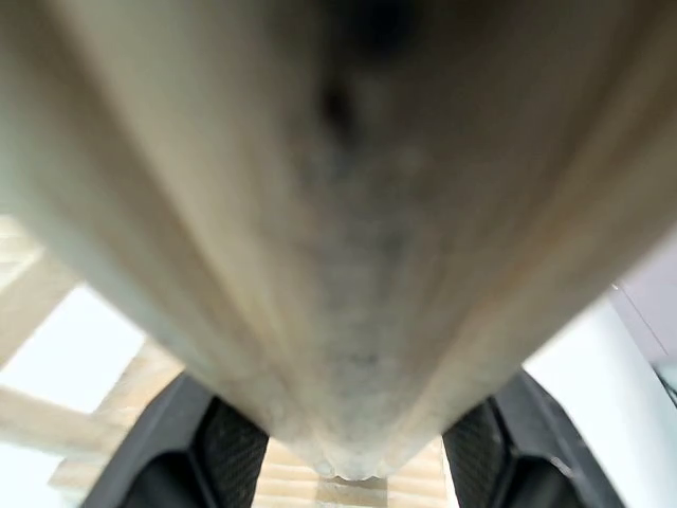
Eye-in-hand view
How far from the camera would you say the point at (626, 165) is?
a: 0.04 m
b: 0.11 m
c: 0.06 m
a: 0.04 m

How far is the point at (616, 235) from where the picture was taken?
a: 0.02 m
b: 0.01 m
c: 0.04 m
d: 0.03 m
c: 0.04 m

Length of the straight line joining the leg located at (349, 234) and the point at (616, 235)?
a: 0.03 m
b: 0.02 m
a: 0.03 m

